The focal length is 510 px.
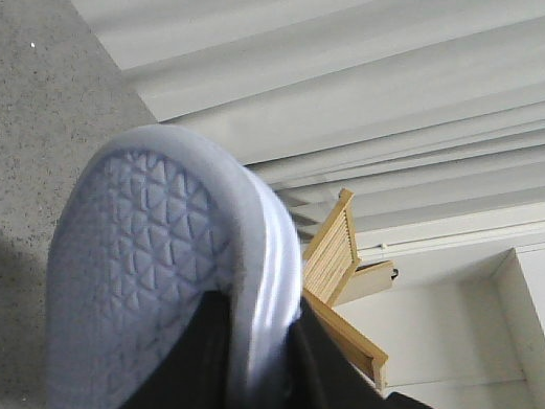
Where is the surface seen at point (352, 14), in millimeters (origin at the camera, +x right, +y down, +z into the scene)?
(97, -232, 627)

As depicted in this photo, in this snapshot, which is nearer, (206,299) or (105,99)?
(206,299)

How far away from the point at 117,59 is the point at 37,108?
0.215 meters

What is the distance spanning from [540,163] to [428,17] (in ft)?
1.940

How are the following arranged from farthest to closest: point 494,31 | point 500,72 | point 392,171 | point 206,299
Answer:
point 392,171, point 500,72, point 494,31, point 206,299

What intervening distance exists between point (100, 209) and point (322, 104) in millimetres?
671

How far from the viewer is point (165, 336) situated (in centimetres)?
12.4

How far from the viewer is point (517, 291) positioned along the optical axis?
5.266ft

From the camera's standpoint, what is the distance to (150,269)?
130mm

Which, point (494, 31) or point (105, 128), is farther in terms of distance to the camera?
point (494, 31)

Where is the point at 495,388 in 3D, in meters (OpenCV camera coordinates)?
(0.714, 0.590, 1.715)

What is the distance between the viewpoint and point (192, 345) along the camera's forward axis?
9.0cm

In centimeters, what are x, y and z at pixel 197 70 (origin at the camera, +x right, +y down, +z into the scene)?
(-10.4, -18.5, 70.3)

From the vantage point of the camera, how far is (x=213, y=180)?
115 mm

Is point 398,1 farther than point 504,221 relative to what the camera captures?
No

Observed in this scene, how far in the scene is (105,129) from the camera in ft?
1.887

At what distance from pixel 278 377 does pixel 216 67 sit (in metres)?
0.648

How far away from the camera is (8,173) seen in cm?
39.2

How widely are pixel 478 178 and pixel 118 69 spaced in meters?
0.789

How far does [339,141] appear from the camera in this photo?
0.876 meters

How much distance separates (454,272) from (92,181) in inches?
66.53

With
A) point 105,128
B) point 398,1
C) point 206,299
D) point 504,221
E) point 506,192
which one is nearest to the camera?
point 206,299

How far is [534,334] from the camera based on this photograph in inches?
60.98
